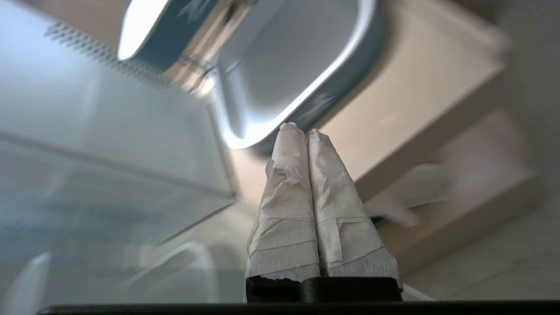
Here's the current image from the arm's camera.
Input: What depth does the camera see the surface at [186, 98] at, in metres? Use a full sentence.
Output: The surface at [186, 98] sits 0.606 metres from the camera.
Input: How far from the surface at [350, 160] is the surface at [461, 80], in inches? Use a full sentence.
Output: The surface at [461, 80] and the surface at [350, 160] are 6.5 inches apart.
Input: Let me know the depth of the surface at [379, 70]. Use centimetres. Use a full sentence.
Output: Looking through the camera, the surface at [379, 70] is about 41.2 centimetres away.
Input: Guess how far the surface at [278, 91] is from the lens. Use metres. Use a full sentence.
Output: Relative to the camera, the surface at [278, 91] sits at a depth of 0.555 metres.
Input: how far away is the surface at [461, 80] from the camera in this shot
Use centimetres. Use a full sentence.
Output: The surface at [461, 80] has a depth from the camera of 32.6 centimetres.
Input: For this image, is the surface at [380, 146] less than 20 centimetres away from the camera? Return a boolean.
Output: false
